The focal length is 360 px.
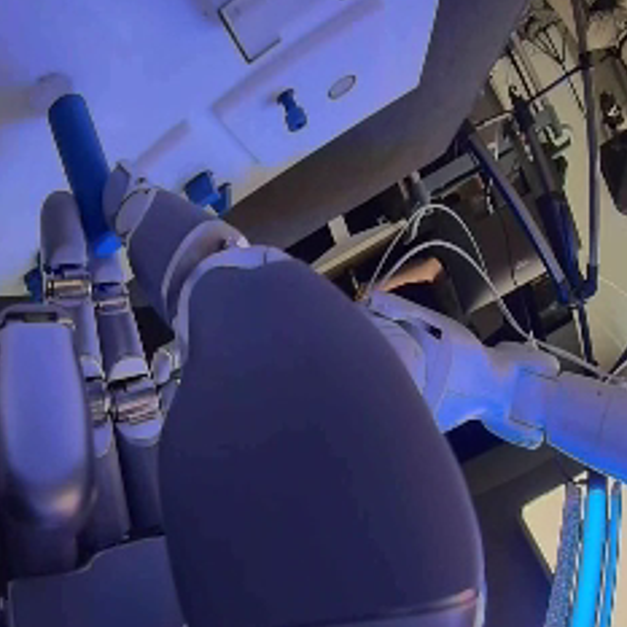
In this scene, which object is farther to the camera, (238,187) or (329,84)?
(238,187)

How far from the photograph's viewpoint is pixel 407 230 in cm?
158.0

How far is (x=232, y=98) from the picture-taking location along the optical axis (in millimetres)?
195

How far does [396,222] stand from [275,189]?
4.592 feet

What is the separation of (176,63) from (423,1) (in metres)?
0.17

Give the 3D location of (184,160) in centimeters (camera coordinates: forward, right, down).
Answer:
(22.2, -8.2, -8.3)

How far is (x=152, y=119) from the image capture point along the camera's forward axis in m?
0.17

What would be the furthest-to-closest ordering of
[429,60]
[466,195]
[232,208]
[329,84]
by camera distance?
[466,195] → [232,208] → [429,60] → [329,84]

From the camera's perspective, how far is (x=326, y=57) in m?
0.20

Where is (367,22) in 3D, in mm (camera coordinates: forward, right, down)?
(196, 41, -137)

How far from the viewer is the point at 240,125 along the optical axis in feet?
0.72

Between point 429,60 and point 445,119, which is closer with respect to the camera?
point 429,60

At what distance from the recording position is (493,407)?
0.46 meters

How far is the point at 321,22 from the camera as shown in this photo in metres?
0.18

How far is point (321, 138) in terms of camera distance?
322 mm

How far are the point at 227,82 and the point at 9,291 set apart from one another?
0.745 feet
